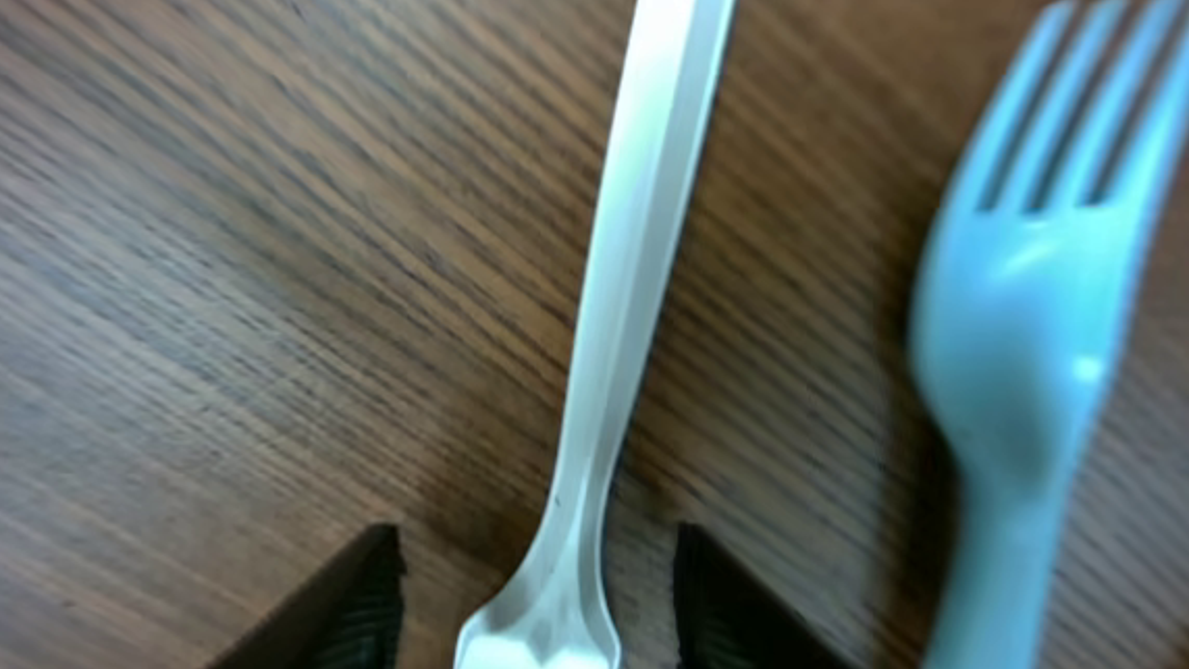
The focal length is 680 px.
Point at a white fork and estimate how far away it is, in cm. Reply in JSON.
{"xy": [1042, 231], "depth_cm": 8.1}
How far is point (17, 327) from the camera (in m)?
0.10
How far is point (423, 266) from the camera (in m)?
0.09
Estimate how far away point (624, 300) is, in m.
0.09
